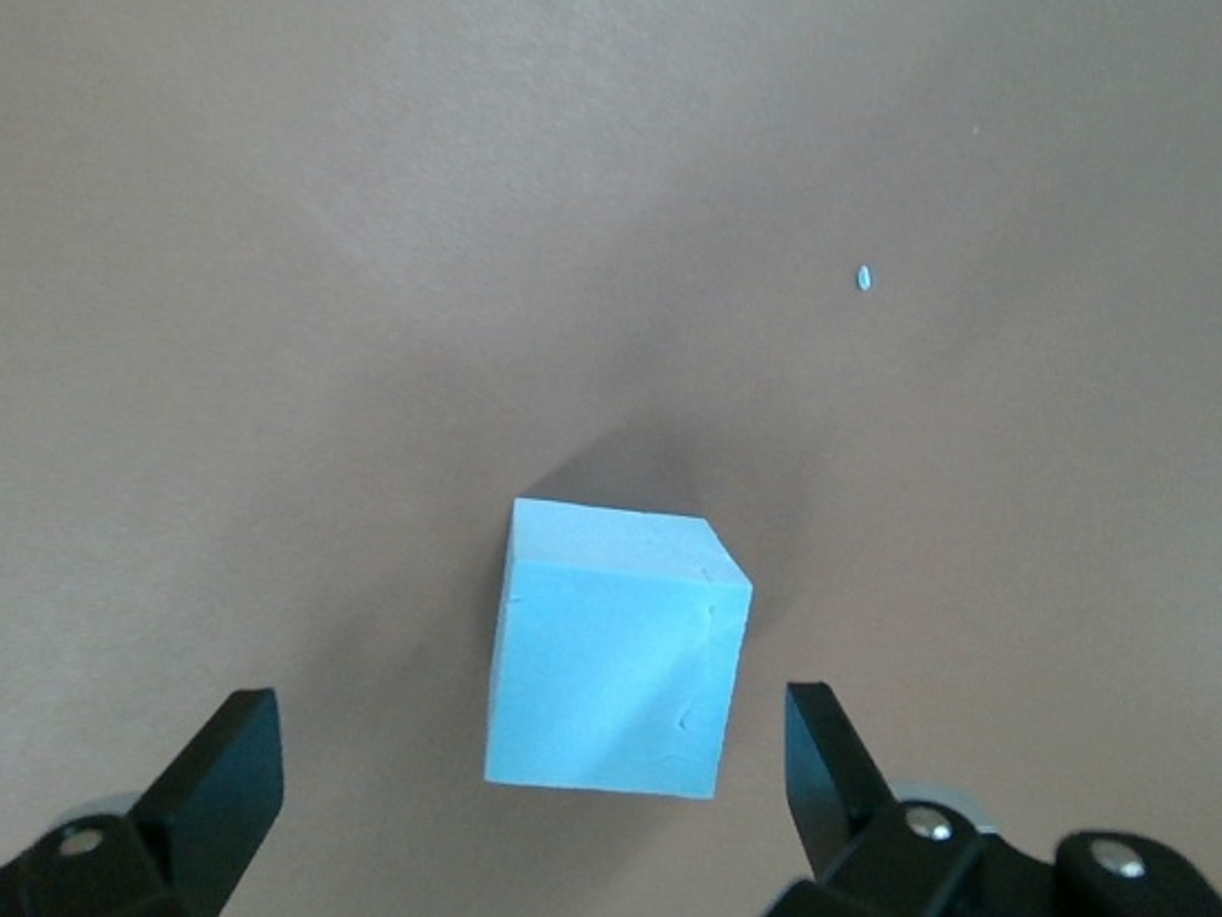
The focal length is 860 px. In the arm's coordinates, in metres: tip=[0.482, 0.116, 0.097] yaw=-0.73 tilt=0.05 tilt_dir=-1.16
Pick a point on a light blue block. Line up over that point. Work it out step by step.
Light blue block: at (620, 623)
Spot straight below the gripper: (535, 606)
Gap right in the picture ≈ 0.020 m
Gap up in the picture ≈ -0.005 m
Picture right, in the arm's axes = (cos(yaw), sin(yaw)) = (cos(-0.73), sin(-0.73)) = (0.745, -0.667)
Picture up, in the arm's axes = (-sin(yaw), cos(yaw)) = (0.667, 0.745)
Move = gap right · picture right + gap up · picture up = 0.020 · (0.745, -0.667) + (-0.005) · (0.667, 0.745) = (0.012, -0.017) m
Target = tip + move = (0.482, 0.116) + (0.012, -0.017) = (0.494, 0.099) m
Distance to move = √(0.012² + (-0.017)²) = 0.021 m
Lined up to begin with (within 0.02 m)? 0.021 ≥ 0.02, so no
